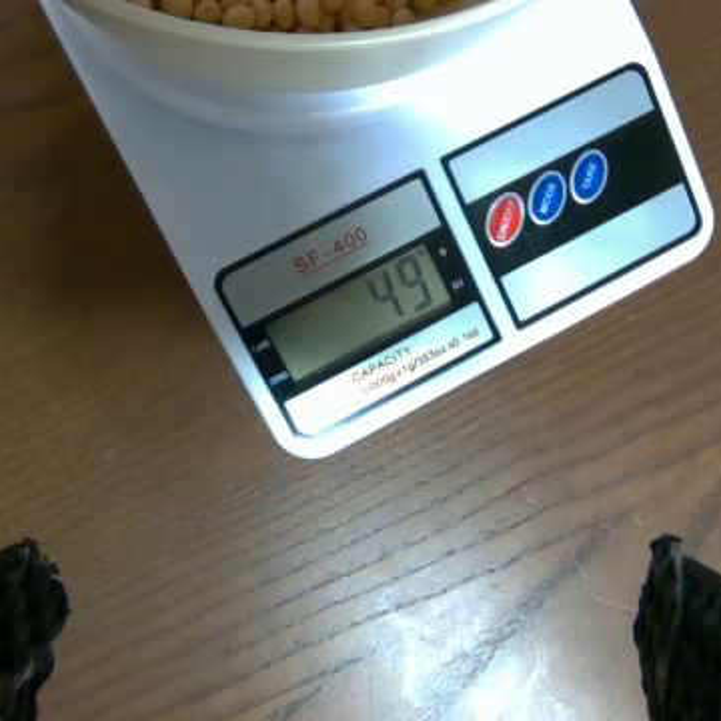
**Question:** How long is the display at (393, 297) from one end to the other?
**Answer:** Probably 5.1 cm.

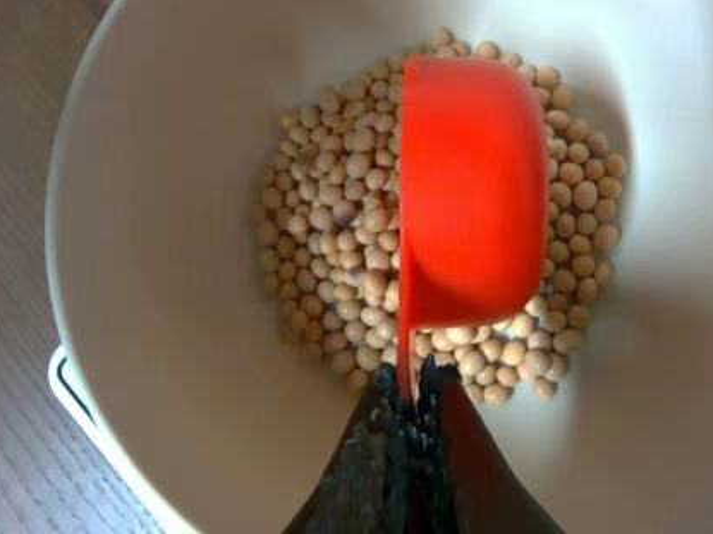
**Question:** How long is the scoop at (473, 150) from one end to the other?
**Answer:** Probably 5.1 cm.

